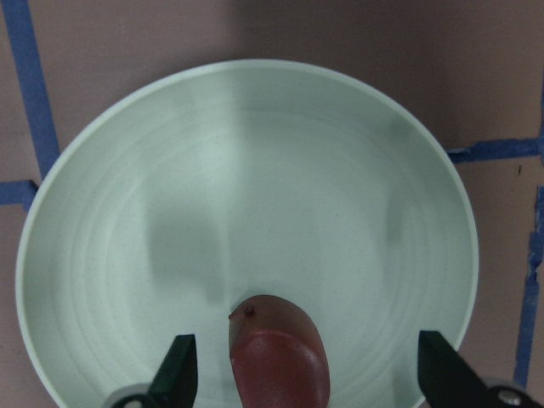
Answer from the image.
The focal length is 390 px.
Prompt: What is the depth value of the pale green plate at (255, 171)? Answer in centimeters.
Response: 17.9

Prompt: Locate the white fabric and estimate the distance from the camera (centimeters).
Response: not visible

